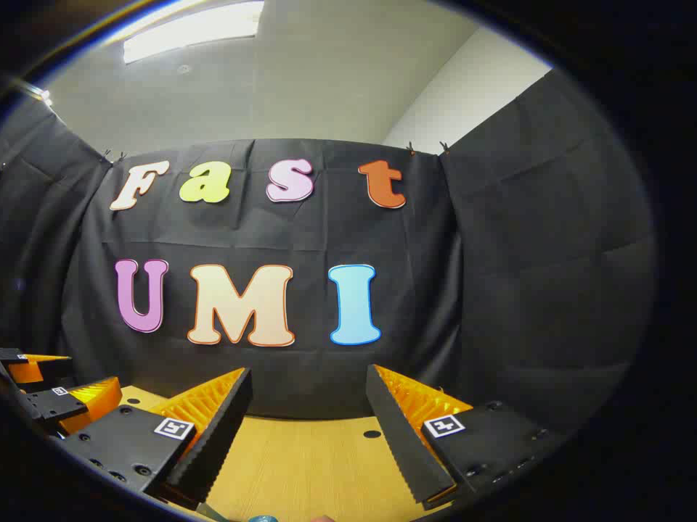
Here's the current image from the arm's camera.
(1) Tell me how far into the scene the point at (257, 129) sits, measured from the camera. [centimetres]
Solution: 196.9 centimetres.
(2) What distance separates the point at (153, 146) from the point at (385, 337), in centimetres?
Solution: 320.5 centimetres.
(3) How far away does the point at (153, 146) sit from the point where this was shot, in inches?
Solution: 67.8 inches.
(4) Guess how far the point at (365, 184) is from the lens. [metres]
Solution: 0.967 metres.
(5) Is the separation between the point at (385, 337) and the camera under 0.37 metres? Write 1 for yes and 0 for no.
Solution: 0
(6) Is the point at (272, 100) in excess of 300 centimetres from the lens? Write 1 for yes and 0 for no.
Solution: 0
